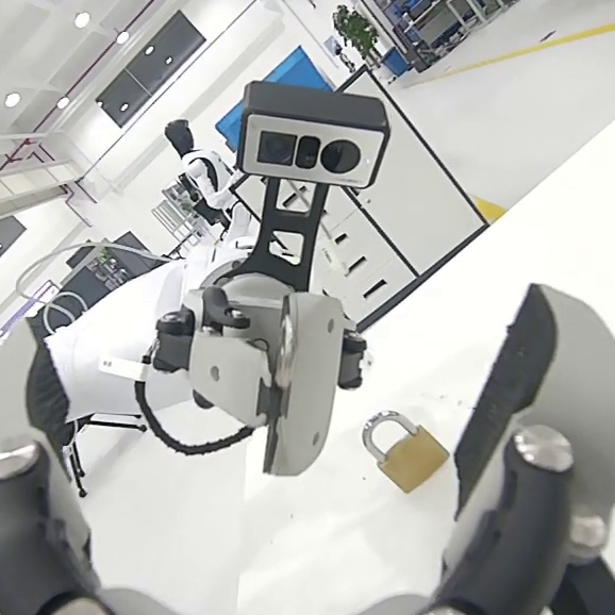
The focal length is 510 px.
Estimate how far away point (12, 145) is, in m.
5.87
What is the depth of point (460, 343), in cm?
46.2
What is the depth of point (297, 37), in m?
5.89
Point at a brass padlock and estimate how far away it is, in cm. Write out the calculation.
Pixel: (414, 456)
Edge pixels: (380, 467), (420, 427)
Size in pixels = √((420 - 380)² + (467 - 427)²) = 57 px
Physical size ≈ 4.1 cm
Depth = focal length · physical size / size in pixels = 510 · 4.1 / 57 = 36.7 cm
